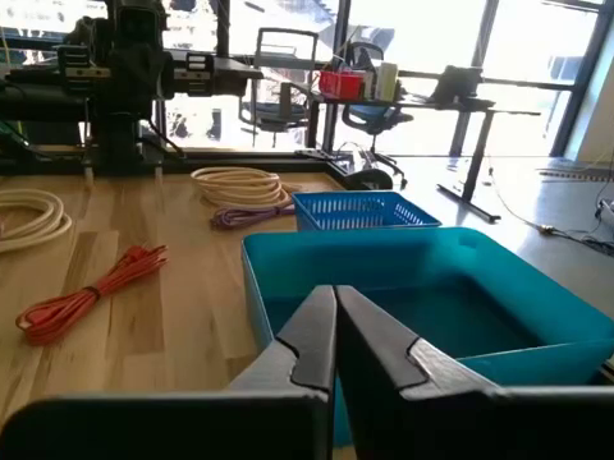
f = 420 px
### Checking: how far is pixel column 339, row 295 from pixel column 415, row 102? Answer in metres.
As the crow flies, pixel column 339, row 295 to pixel column 415, row 102 is 2.64 meters.

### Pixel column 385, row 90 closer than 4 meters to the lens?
yes

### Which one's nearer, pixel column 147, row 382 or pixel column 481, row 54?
Of pixel column 147, row 382 and pixel column 481, row 54, the one in front from the camera's view is pixel column 147, row 382.

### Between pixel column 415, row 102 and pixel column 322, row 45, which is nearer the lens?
Pixel column 322, row 45 and pixel column 415, row 102 differ in depth, and the closer of them is pixel column 415, row 102.

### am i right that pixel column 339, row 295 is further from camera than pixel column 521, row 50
no

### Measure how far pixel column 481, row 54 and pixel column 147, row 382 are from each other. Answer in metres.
The estimated distance from pixel column 147, row 382 to pixel column 481, row 54 is 4.68 meters.

